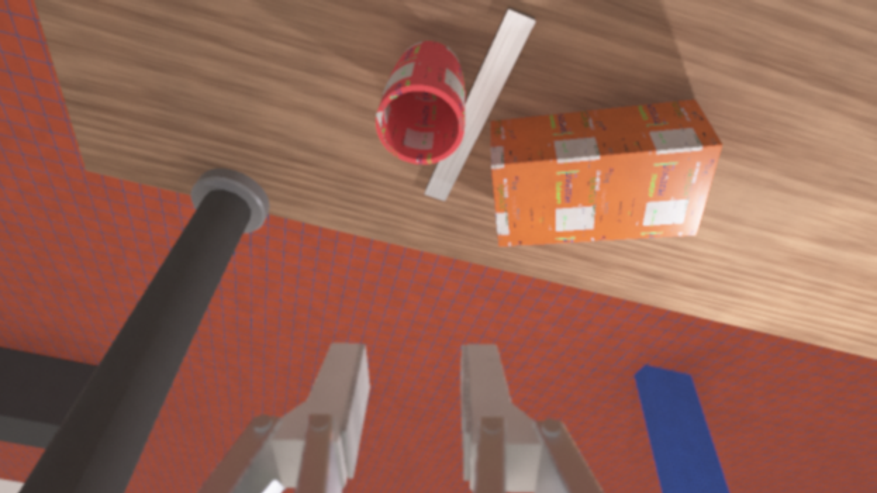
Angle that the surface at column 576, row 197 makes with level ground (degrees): 0
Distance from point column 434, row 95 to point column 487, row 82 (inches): 2.2
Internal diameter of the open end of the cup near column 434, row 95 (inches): 2.6
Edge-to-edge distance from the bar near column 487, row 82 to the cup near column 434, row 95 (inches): 0.5
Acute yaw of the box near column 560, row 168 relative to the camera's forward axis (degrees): 78
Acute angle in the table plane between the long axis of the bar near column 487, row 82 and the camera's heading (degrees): 17
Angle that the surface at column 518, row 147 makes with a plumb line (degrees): 0
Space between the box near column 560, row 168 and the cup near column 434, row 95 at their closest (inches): 1.7
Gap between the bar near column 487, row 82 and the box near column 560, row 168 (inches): 0.3
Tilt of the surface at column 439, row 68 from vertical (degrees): 2
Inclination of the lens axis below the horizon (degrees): 45
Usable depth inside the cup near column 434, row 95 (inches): 3.8
